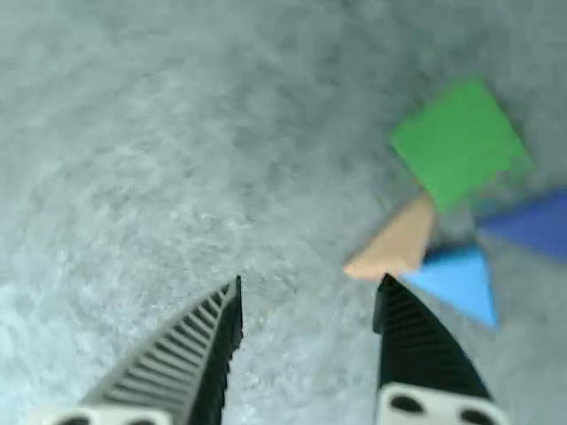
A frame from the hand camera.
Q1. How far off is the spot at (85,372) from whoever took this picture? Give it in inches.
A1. Approximately 8.9 inches

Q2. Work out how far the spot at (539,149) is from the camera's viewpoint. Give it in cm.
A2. Approximately 15.4 centimetres

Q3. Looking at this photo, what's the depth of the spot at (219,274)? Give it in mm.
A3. Approximately 189 millimetres

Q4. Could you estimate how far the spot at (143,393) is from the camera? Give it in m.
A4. Approximately 0.077 metres

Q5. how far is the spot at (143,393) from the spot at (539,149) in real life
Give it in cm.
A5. Approximately 15.8 centimetres

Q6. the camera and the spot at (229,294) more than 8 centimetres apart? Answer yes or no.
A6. Yes

